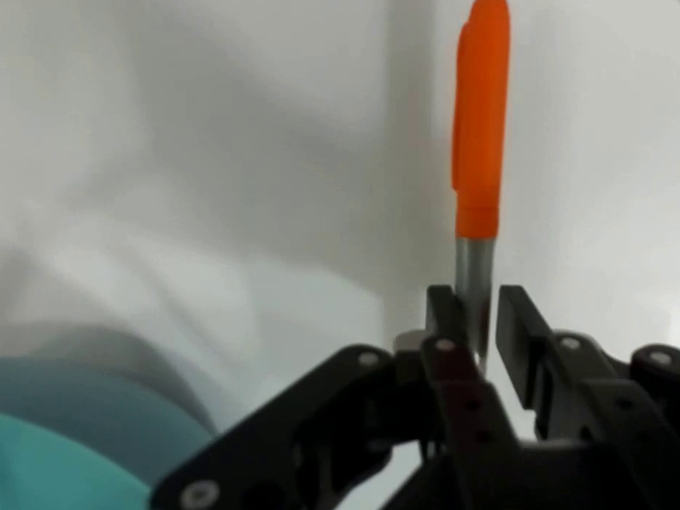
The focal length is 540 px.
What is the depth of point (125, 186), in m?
0.18
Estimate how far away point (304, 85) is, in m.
0.17
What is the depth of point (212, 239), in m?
0.19
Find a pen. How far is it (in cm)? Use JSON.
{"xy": [480, 47], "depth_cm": 13.9}
